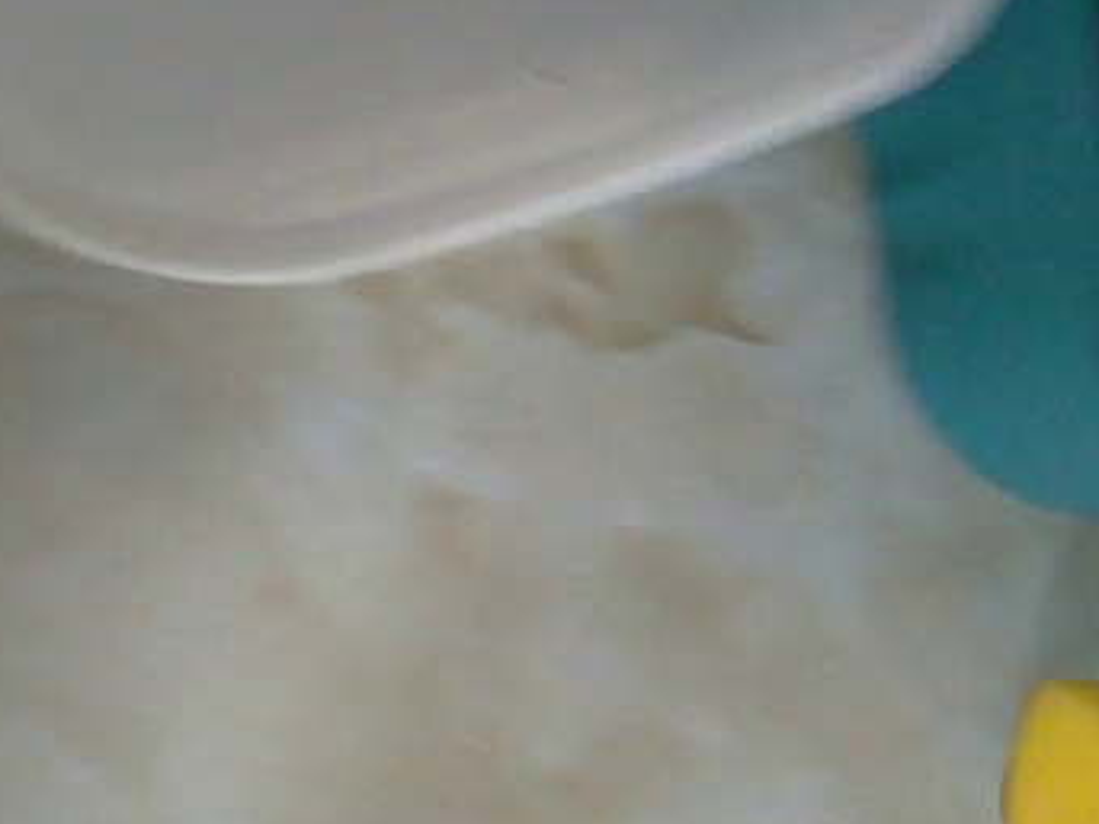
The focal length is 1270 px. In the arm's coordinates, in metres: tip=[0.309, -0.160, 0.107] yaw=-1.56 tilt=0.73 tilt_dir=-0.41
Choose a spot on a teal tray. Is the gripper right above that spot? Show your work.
Teal tray: pixel (1052, 206)
Spot straight below the gripper: (146, 640)
Offset right in the image ≈ 0.113 m
Offset up in the image ≈ 0.060 m
Image right, in the arm's axes = (cos(yaw), sin(yaw)) = (cos(-1.56), sin(-1.56)) = (0.011, -1.000)
Image up, in the arm's axes = (-sin(yaw), cos(yaw)) = (1.000, 0.011)
Move = offset right × image right + offset up × image up = 0.113 × (0.011, -1.000) + 0.060 × (1.000, 0.011) = (0.061, -0.112) m
Target = tip + move = (0.309, -0.160) + (0.061, -0.112) = (0.370, -0.272) m
Distance to move = √(0.061² + (-0.112)²) = 0.128 m
Lined up (within 0.02 m)? 0.128 ≥ 0.02, so no
